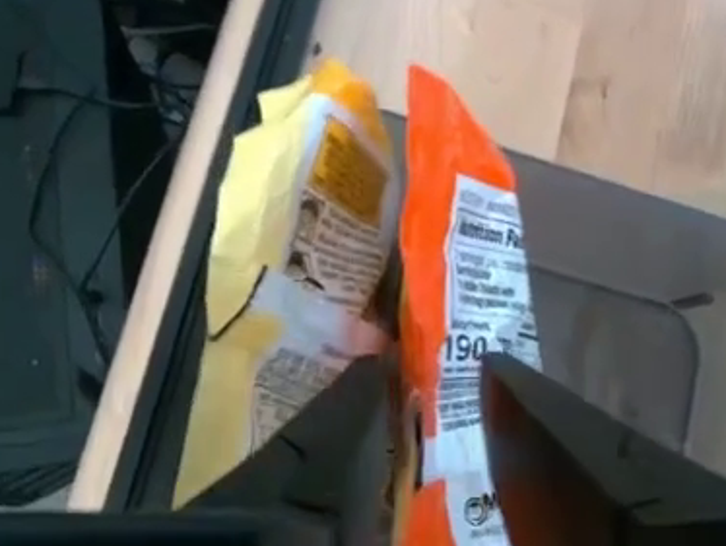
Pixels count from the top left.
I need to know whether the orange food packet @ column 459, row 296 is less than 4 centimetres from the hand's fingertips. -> yes
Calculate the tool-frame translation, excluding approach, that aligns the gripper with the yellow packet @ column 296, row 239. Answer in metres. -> 0.023 metres left; 0.021 metres up
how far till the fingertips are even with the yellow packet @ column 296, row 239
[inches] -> around 0.4 inches
